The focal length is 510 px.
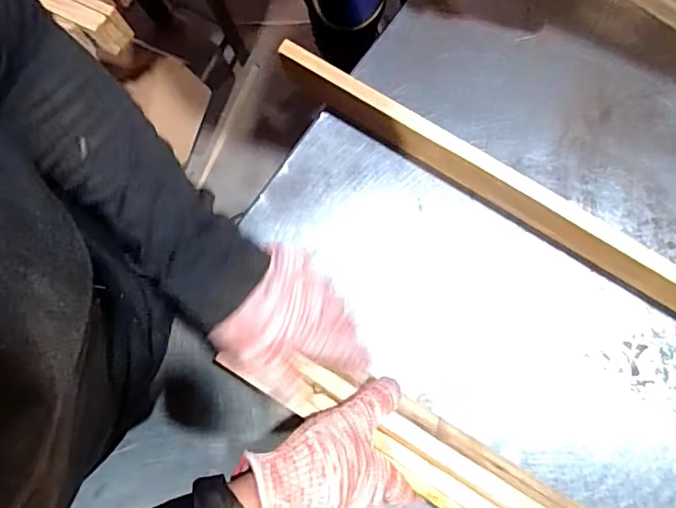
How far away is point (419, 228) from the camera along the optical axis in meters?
0.509

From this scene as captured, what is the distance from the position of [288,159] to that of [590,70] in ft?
1.052

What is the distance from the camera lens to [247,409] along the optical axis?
0.482m

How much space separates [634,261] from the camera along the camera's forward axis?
42.7cm

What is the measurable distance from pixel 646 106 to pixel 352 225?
31.8cm

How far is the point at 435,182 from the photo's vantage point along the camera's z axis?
0.507 metres

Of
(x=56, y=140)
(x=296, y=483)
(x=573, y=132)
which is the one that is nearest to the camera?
(x=56, y=140)

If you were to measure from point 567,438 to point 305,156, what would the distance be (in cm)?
36.0

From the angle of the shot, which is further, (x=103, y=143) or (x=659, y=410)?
(x=659, y=410)

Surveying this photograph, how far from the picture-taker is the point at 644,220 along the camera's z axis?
476 mm

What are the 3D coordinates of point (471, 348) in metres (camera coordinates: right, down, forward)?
(0.127, 0.090, 0.482)

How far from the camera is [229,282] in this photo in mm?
347

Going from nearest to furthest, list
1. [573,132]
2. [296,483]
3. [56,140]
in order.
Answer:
[56,140] < [296,483] < [573,132]

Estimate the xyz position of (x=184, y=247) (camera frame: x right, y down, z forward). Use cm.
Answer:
(-9.8, -0.4, 33.8)

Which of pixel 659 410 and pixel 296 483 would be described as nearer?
pixel 296 483

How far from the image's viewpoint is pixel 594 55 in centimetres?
51.1

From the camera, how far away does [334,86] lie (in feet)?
1.563

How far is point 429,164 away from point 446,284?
118mm

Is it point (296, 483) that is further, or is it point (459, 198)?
point (459, 198)

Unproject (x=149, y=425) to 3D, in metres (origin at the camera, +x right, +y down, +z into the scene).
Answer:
(-0.172, 0.157, 0.484)

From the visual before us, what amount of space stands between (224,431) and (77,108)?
30.4cm

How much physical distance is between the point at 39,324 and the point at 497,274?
39.6 cm

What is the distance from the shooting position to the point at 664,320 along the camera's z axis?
458 mm
